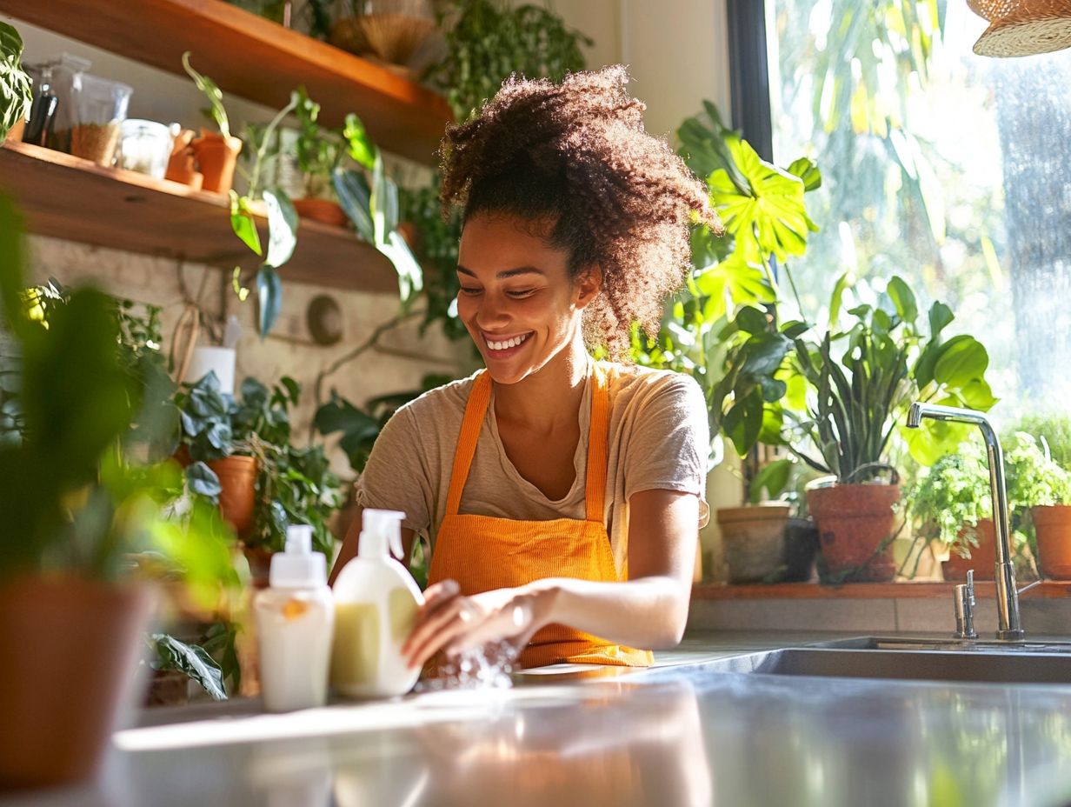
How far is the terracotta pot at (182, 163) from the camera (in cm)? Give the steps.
Endpoints: (184, 129), (184, 185)
Real span ~ 12.4 cm
Apparent span = 185 - 129 = 56 px
Focal length ~ 1190 px
Distance = focal length * real span / apparent span = 1190 * 12.4 / 56 = 263.5 cm
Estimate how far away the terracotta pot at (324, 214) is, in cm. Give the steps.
Endpoints: (293, 204), (347, 218)
Real span ~ 14.1 cm
Apparent span = sqrt((347 - 293)**2 + (218 - 204)**2) = 56 px
Distance = focal length * real span / apparent span = 1190 * 14.1 / 56 = 299.6 cm
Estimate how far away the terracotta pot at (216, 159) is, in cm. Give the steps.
Endpoints: (217, 132), (218, 195)
Real span ~ 14.2 cm
Apparent span = sqrt((218 - 217)**2 + (195 - 132)**2) = 63 px
Distance = focal length * real span / apparent span = 1190 * 14.2 / 63 = 268.2 cm
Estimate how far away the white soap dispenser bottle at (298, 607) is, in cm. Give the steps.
Endpoints: (290, 526), (307, 708)
Real span ~ 15.3 cm
Apparent span = sqrt((307 - 290)**2 + (708 - 526)**2) = 183 px
Distance = focal length * real span / apparent span = 1190 * 15.3 / 183 = 99.5 cm
